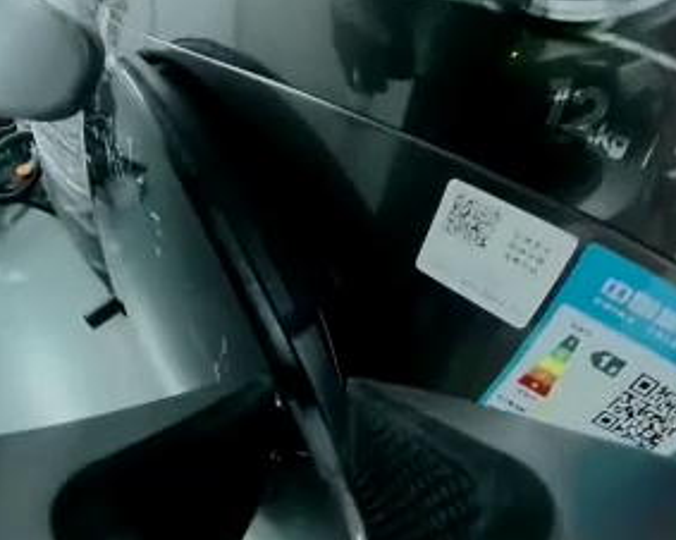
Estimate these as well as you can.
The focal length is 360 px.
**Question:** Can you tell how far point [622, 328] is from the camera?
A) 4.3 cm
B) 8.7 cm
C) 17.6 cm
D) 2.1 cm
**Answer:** B)

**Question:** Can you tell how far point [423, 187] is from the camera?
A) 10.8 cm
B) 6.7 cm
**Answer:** A)

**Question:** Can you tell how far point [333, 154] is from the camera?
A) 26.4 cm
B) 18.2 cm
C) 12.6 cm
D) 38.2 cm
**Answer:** C)

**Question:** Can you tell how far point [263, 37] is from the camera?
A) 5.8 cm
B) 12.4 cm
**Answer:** B)

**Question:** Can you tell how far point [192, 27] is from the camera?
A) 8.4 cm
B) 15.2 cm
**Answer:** B)

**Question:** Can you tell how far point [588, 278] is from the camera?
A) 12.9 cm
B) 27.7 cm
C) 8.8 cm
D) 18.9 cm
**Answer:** C)

